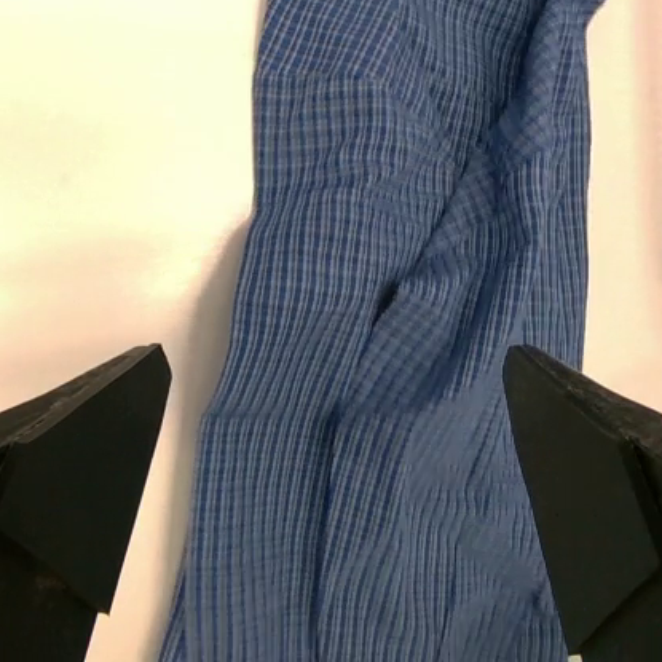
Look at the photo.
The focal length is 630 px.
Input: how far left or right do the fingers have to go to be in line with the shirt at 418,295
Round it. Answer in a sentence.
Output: The left/right gap between the gripper fingers and the shirt at 418,295 measures 4 cm to the right.
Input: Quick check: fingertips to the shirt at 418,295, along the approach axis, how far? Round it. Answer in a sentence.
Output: The axial distance from the jaws to the shirt at 418,295 is 12 cm.
